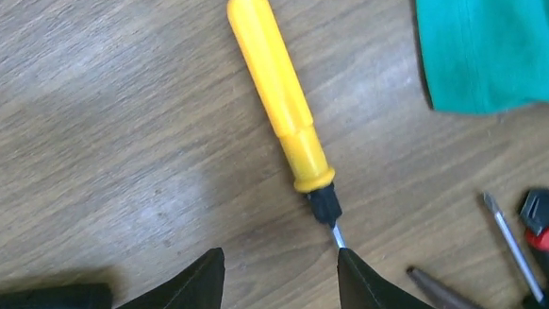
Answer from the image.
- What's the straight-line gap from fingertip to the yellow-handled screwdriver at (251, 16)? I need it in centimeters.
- Roughly 9 cm.
